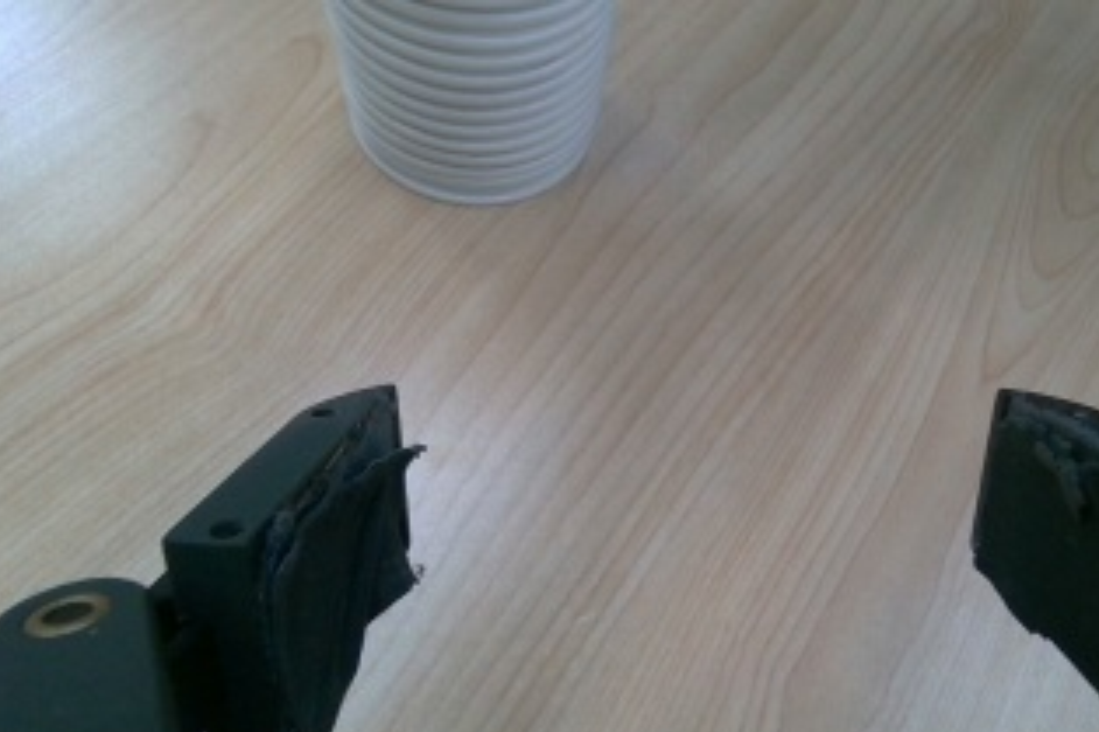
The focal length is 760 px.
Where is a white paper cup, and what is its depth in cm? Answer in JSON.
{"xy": [474, 75], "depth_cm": 17.2}
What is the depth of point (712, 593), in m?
0.181
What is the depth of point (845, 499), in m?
0.196
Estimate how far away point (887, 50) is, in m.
0.263
